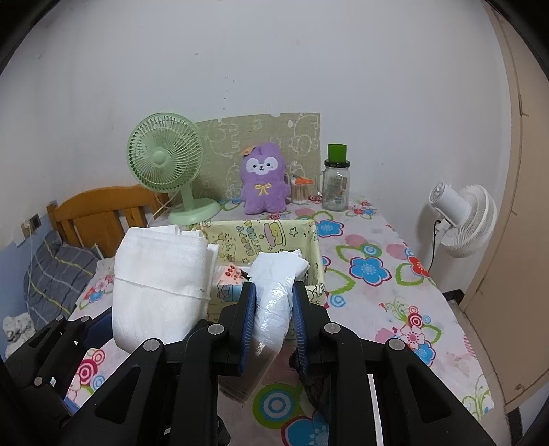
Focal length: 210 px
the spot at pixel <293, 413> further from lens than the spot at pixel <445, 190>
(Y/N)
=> N
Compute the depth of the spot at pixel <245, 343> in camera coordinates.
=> ~0.076 metres
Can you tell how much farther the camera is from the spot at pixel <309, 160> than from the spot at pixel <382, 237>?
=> ~0.209 metres
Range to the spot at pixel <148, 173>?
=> ~0.450 metres
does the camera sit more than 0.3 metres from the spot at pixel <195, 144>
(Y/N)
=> Y
